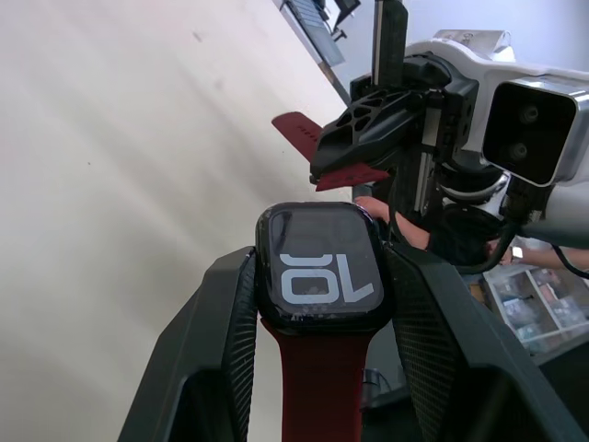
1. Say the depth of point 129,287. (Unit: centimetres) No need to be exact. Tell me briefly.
From the viewpoint of this photo, point 129,287 is 15cm away.
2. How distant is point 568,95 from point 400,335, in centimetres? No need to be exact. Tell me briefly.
The 3D distance between point 400,335 and point 568,95 comes to 12cm.
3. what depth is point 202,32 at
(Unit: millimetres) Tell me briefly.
Point 202,32 sits 329mm from the camera.
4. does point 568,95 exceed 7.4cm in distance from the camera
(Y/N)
Y
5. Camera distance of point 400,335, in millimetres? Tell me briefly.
Looking through the camera, point 400,335 is about 85mm away.
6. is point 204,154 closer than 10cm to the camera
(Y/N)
N
